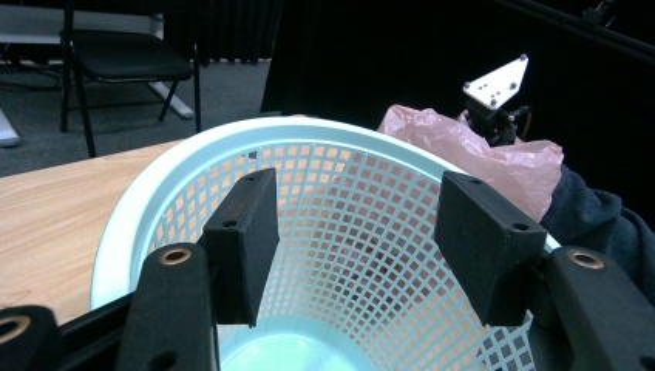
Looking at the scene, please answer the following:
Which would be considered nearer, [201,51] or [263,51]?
[201,51]

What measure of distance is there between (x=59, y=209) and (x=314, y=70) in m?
1.364

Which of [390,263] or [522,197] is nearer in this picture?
[390,263]

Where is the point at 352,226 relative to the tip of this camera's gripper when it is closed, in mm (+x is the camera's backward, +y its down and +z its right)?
(-144, 24, 10)

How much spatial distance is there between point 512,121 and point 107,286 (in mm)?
397

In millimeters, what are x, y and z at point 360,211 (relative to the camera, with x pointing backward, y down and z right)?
(-253, 19, 25)

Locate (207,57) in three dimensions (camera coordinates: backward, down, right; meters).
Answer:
(-2.408, -0.923, -0.864)

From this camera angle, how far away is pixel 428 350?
0.771 ft

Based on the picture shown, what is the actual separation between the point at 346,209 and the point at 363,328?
107 millimetres

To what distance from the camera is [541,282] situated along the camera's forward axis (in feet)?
0.228

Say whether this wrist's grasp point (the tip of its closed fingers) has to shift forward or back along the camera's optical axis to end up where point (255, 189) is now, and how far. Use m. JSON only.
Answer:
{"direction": "back", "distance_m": 0.021}

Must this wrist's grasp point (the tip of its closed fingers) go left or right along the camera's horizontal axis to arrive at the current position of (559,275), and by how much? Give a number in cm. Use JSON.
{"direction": "right", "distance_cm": 3.4}

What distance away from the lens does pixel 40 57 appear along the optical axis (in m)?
1.759

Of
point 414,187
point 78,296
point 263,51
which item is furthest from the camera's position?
point 263,51

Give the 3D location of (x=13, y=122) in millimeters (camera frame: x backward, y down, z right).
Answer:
(-1419, -269, -1339)

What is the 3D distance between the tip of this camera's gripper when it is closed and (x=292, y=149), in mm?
122

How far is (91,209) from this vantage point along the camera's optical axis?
452 mm

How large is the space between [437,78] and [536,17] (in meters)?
0.361

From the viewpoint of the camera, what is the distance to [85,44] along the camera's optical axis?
1.195 metres

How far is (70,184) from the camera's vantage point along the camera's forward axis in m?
0.476

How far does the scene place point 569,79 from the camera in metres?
1.042

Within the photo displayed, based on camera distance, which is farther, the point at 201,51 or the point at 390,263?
the point at 201,51

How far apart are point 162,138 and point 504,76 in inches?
61.99

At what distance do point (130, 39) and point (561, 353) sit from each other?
5.426 ft

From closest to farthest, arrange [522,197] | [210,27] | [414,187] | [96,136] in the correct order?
[414,187] < [522,197] < [96,136] < [210,27]

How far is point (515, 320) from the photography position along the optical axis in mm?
79

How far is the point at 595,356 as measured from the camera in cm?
4.9
